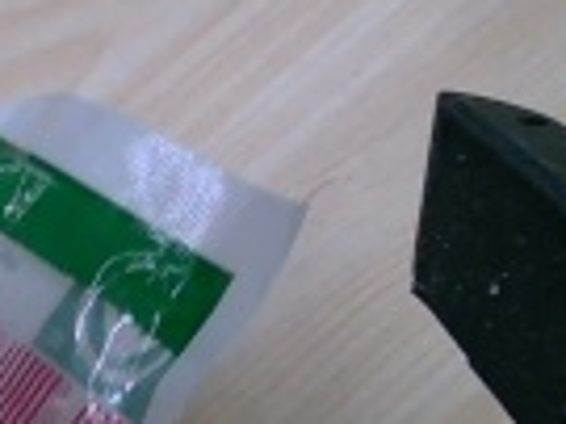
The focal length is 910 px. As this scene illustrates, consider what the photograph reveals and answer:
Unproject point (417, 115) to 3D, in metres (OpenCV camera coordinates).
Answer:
(0.025, -0.019, 0.188)

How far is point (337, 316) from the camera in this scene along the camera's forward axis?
0.550 ft

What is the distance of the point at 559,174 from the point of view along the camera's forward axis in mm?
88

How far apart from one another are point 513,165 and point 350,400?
7.9 cm

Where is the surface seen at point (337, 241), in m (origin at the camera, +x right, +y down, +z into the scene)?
(0.009, 0.005, 0.174)

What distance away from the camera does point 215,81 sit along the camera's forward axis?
0.190 m

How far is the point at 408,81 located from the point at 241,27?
1.45 inches

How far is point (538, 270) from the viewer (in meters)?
0.089

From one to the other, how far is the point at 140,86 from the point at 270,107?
2.8cm

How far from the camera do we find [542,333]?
0.089m

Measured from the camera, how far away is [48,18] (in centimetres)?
19.6

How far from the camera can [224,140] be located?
18.4 cm

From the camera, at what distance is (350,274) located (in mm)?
171

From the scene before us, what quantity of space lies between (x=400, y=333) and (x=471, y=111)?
0.074 m

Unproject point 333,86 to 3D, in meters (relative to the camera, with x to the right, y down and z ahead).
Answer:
(0.009, -0.026, 0.191)

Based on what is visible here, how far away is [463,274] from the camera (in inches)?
4.02
